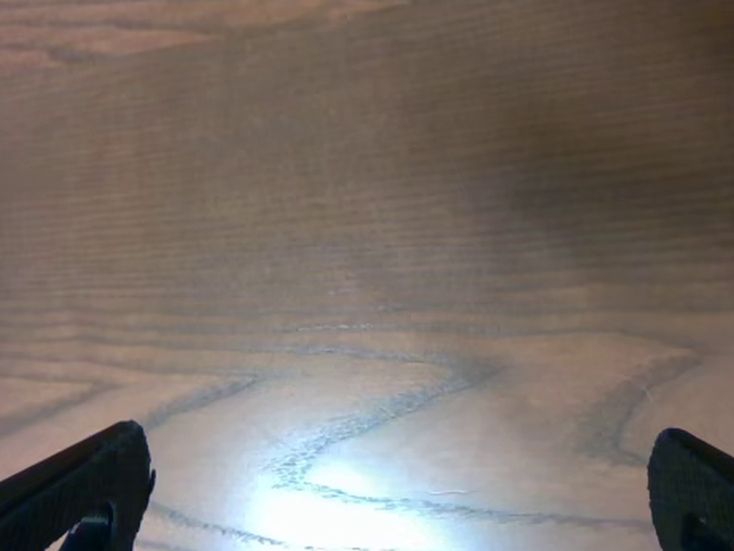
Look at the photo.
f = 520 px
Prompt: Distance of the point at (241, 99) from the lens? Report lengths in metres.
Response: 0.27 metres

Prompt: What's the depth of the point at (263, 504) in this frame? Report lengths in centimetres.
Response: 25 centimetres

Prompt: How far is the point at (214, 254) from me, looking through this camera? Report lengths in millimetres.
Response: 266 millimetres

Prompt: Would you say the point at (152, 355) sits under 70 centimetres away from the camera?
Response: yes

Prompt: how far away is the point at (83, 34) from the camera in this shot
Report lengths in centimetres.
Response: 30 centimetres

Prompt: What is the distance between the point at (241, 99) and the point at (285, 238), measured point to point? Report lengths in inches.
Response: 3 inches

